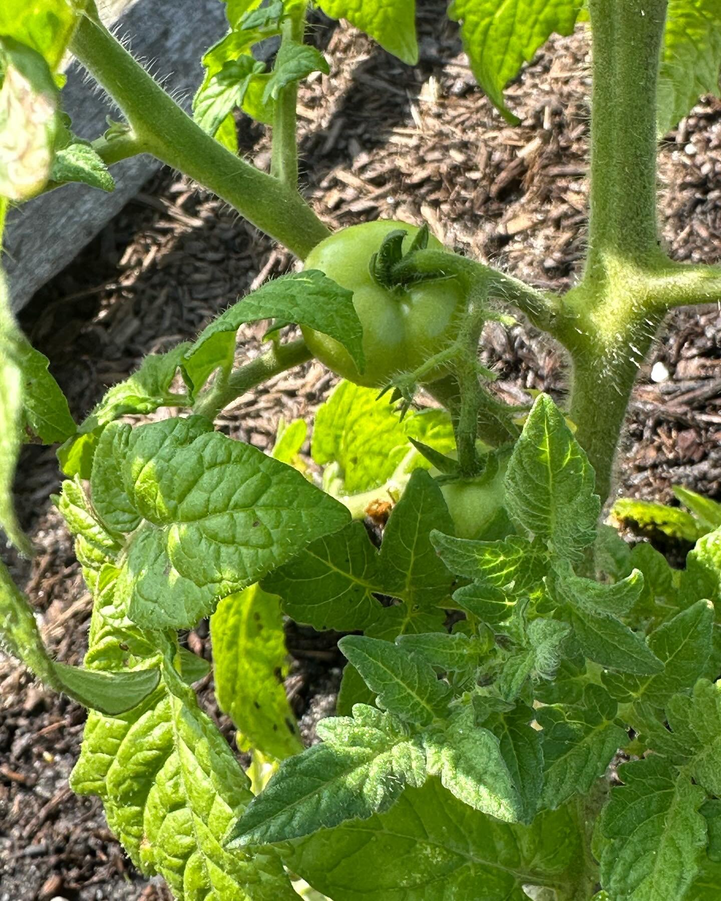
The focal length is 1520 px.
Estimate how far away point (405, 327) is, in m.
0.42
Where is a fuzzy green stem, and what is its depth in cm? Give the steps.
Location: (195, 144)
Edges: (74, 38), (312, 247)
Span in the image = sqrt((312 - 74)**2 + (247 - 38)**2) = 317 px
Physical span ~ 9.0 cm
Depth = focal length * physical span / span in the image = 1520 * 9.0 / 317 = 43.2 cm
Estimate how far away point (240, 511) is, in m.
0.37
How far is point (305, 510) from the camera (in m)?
0.37
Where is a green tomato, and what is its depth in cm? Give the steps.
Location: (384, 308)
Edges: (341, 231), (425, 380)
Span in the image = sqrt((425 - 341)**2 + (380 - 231)**2) = 171 px
Physical span ~ 4.7 cm
Depth = focal length * physical span / span in the image = 1520 * 4.7 / 171 = 41.8 cm
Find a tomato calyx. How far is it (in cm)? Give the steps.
Location: (396, 257)
Edges: (378, 285), (426, 224)
Span in the image = sqrt((426 - 378)**2 + (285 - 224)**2) = 78 px
Physical span ~ 2.1 cm
Depth = focal length * physical span / span in the image = 1520 * 2.1 / 78 = 40.9 cm
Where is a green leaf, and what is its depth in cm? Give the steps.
Location: (203, 517)
Edges: (102, 517), (349, 517)
Span in the image = 349 - 102 = 247 px
Physical span ~ 6.1 cm
Depth = focal length * physical span / span in the image = 1520 * 6.1 / 247 = 37.5 cm
